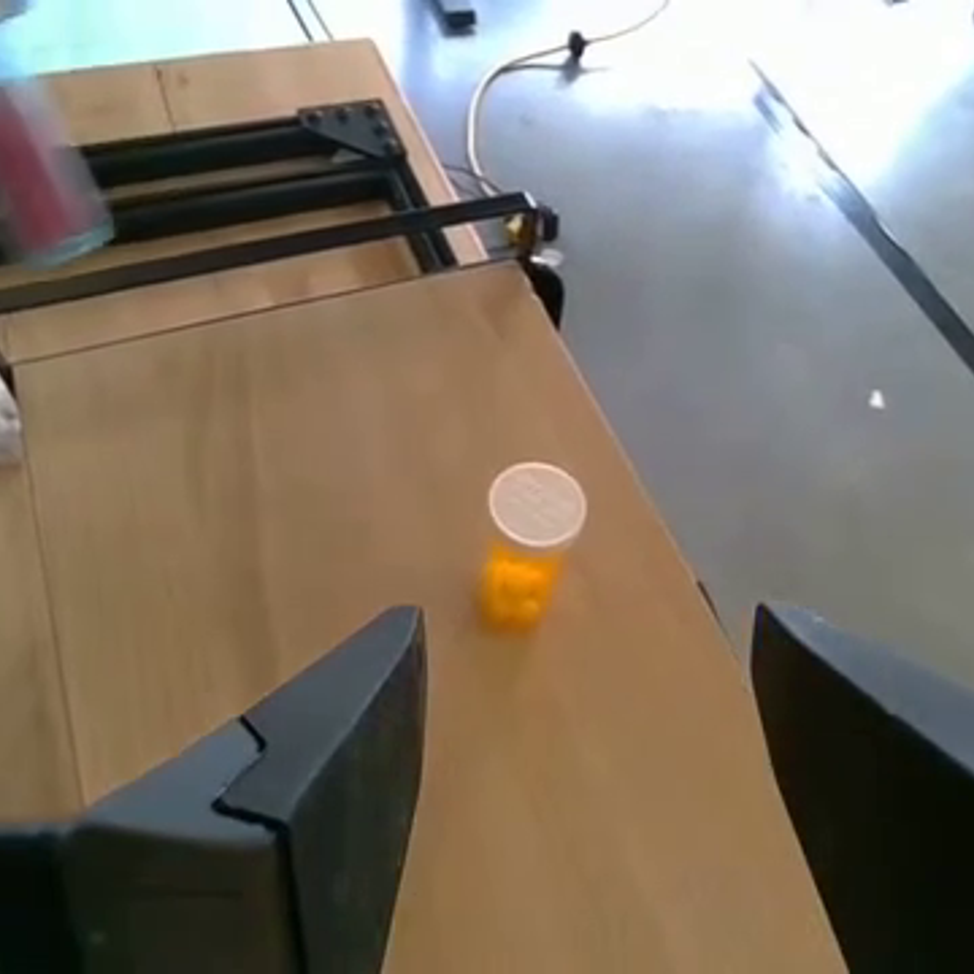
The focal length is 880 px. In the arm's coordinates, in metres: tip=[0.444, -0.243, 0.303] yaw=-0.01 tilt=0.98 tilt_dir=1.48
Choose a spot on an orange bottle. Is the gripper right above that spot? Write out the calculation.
Orange bottle: pixel (526, 542)
Spot straight below the gripper: (488, 890)
Offset right in the image ≈ 0.002 m
Offset up in the image ≈ 0.072 m
Image right, in the arm's axes = (cos(yaw), sin(yaw)) = (cos(-0.01), sin(-0.01)) = (1.000, -0.010)
Image up, in the arm's axes = (-sin(yaw), cos(yaw)) = (0.010, 1.000)
Move = offset right × image right + offset up × image up = 0.002 × (1.000, -0.010) + 0.072 × (0.010, 1.000) = (0.003, 0.072) m
Target = tip + move = (0.444, -0.243) + (0.003, 0.072) = (0.447, -0.171) m
Distance to move = √(0.003² + 0.072²) = 0.072 m
Lined up (within 0.02 m)? 0.072 ≥ 0.02, so no
